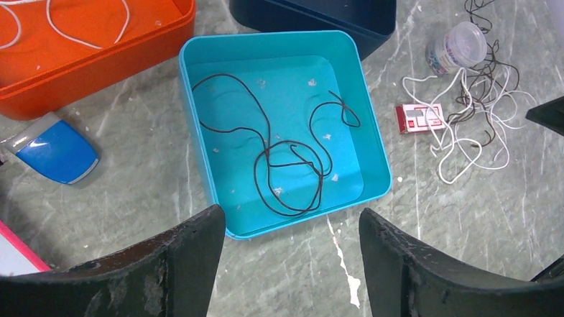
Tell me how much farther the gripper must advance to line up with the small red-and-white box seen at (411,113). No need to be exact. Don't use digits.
twenty-four centimetres

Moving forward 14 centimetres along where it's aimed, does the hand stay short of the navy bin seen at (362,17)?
yes

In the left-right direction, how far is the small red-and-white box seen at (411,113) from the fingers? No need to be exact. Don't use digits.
right fifteen centimetres

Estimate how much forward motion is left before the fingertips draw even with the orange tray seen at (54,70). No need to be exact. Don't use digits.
twelve centimetres

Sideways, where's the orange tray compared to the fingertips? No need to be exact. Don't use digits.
left eighteen centimetres

